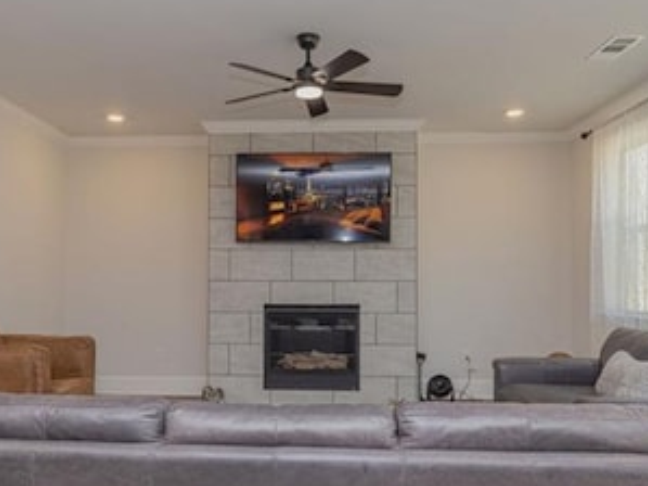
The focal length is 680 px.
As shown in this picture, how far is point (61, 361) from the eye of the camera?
4986mm

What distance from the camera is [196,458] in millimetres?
1739

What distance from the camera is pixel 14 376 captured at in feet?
12.5

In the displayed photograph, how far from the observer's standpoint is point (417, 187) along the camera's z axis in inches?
260

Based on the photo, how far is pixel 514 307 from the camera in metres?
6.97

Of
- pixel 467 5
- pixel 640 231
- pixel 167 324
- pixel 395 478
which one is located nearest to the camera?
pixel 395 478

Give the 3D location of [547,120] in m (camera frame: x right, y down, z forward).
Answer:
(2.09, -1.13, 6.59)

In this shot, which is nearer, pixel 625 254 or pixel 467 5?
pixel 467 5

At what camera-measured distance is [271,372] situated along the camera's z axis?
6415 mm

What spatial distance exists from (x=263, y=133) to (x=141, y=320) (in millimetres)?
2321

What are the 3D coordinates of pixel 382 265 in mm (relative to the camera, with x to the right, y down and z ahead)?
(544, 234, 6469)

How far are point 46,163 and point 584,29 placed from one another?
494cm

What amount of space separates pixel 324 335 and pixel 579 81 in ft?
10.1

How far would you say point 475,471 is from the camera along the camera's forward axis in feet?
5.57

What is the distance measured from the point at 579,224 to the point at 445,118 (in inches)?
68.9

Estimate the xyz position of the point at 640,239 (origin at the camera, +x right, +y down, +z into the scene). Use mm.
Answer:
(2487, -7, 5481)

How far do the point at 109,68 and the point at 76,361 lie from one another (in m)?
2.17

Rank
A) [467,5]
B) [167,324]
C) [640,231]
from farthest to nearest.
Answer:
[167,324] → [640,231] → [467,5]

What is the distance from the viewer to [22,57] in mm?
4646

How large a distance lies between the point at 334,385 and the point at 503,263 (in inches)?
85.2

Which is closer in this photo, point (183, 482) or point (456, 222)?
point (183, 482)

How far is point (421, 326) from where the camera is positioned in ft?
22.8

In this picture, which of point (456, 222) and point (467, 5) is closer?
point (467, 5)
